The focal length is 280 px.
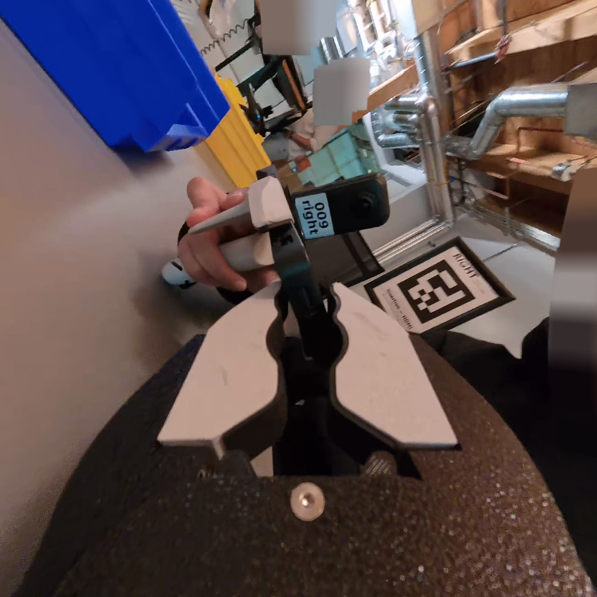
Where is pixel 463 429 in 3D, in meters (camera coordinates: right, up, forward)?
(0.039, -0.030, 0.062)

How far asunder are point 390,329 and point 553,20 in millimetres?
3436

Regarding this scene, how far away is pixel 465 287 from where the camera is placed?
28.97 inches

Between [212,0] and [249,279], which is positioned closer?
[249,279]

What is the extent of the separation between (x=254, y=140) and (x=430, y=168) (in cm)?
361.3

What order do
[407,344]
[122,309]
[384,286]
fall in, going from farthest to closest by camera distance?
[384,286], [122,309], [407,344]

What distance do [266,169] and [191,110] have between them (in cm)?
32.6

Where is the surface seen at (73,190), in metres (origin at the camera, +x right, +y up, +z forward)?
(-0.154, 0.074, 0.203)

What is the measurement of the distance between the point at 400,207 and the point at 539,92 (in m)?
2.158

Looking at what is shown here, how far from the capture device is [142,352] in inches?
7.21

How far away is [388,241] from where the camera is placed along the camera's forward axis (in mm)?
4374

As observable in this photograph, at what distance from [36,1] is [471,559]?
1.249ft

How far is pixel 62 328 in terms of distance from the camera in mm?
146

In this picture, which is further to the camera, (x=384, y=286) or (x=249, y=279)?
(x=384, y=286)

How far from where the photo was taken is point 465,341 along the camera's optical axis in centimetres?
41.7

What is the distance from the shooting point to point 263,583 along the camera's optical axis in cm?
3.9

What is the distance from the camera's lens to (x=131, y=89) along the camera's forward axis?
0.246 metres

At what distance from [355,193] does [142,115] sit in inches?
7.72

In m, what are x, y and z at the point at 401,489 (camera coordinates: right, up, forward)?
(0.019, -0.035, 0.048)

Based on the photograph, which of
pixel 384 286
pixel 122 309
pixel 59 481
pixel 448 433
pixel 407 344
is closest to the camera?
pixel 448 433

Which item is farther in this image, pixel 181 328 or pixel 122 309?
pixel 181 328

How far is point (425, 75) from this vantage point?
3169 mm

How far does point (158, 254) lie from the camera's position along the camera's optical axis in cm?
25.8
